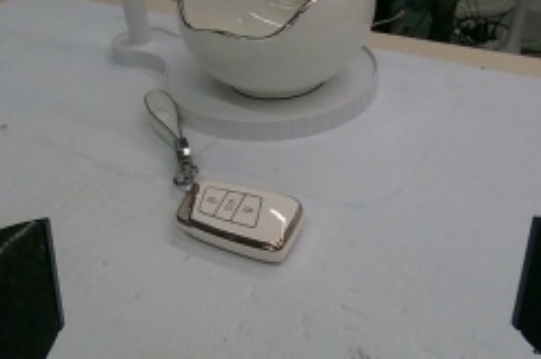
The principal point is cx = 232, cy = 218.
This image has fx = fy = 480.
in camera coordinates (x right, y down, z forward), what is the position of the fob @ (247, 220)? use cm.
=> (0.7, 0.1, 24.4)
